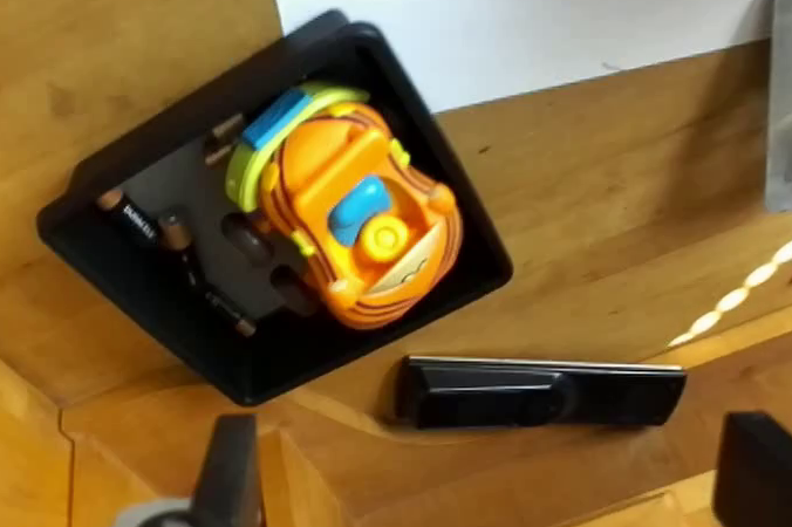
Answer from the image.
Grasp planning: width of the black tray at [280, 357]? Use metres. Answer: Best guess: 0.171 metres.
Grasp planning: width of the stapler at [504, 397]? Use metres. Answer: Best guess: 0.045 metres.
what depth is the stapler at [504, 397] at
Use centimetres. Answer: About 55.5 centimetres.
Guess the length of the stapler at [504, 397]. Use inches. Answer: 7.7 inches or so.
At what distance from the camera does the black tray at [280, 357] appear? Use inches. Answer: Estimated at 19.0 inches.
